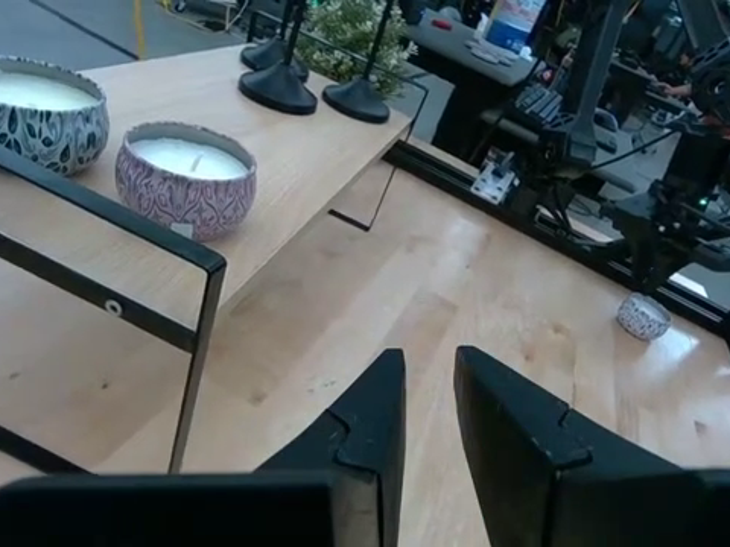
jaw tip to the white tealight located at (12, 88) distance = 0.23 m.
jaws-to-purple-patterned cup located at (190, 177) translation = 0.09 m left; 0.03 m up; 0.11 m forward.
